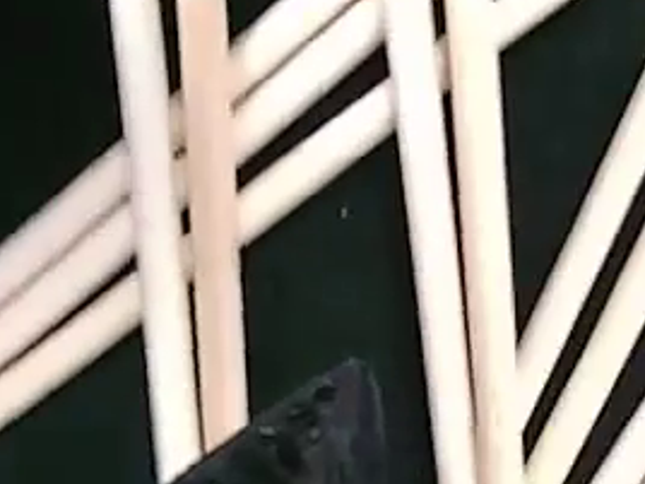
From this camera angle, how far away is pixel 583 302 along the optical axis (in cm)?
14.6

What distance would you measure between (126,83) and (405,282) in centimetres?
4.5

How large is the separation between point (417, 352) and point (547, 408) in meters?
0.020

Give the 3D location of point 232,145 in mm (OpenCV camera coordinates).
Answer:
(-12, -13, 145)

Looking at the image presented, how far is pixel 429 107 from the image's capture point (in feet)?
0.462

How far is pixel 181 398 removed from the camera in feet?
0.490

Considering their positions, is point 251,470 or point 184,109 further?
point 184,109

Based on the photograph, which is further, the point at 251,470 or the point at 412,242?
the point at 412,242

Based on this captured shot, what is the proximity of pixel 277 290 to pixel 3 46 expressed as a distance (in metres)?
0.047

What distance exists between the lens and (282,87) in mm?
143

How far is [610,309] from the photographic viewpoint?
14.4 centimetres

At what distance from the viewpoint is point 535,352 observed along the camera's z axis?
0.479 ft

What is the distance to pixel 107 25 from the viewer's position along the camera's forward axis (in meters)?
0.147

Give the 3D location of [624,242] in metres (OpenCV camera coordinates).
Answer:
(0.041, 0.000, 0.143)

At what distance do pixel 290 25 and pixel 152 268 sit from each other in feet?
0.119

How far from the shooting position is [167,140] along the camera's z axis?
14.6 centimetres

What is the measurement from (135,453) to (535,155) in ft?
0.225

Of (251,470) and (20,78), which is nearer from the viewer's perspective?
(251,470)

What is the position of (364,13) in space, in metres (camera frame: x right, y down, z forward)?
(0.005, -0.029, 0.141)

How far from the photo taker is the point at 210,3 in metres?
0.142

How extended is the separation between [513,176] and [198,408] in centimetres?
5.3
